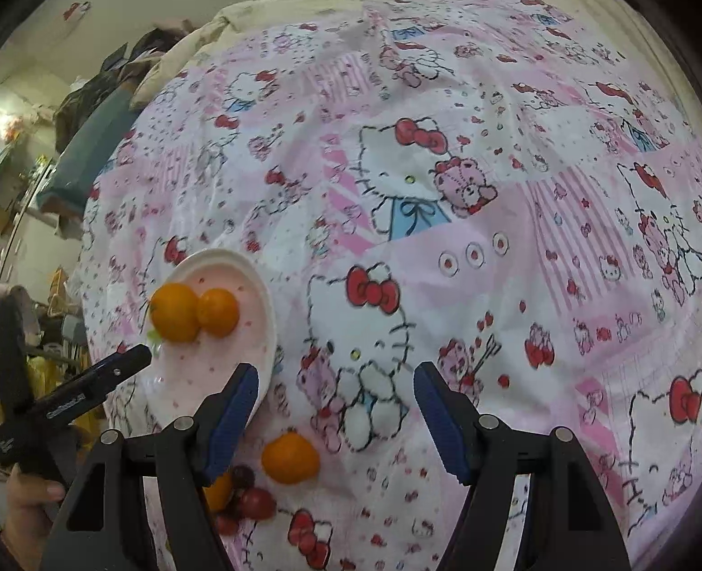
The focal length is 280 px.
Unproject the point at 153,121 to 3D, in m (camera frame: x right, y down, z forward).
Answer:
(-0.395, -0.343, 0.390)

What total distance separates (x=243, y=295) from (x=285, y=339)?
0.07 metres

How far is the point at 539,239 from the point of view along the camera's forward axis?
0.554 feet

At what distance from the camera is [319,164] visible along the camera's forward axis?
27.1 cm

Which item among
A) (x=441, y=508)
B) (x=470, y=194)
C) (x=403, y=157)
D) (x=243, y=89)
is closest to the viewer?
(x=441, y=508)

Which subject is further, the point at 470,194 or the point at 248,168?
the point at 248,168

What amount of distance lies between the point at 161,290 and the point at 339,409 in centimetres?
20.9

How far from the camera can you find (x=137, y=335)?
28.1 cm

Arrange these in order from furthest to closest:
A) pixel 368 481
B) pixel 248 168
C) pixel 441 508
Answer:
pixel 248 168, pixel 368 481, pixel 441 508

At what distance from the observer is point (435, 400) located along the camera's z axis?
0.09 meters

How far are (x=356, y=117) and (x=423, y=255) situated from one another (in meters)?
0.19

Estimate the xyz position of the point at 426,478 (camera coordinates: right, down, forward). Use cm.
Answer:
(5.3, 12.9, 15.1)

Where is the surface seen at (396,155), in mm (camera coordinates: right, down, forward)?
(43, -121, 240)

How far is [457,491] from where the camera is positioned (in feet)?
0.46

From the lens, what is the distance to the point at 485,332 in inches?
6.89

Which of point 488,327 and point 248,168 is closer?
point 488,327

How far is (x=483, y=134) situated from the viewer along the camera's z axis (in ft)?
0.68

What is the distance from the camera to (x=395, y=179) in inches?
9.22

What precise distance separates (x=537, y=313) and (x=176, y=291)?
313 millimetres

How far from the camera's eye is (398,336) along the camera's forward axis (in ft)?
0.62

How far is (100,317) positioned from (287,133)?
435 millimetres

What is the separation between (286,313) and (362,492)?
6.23 inches
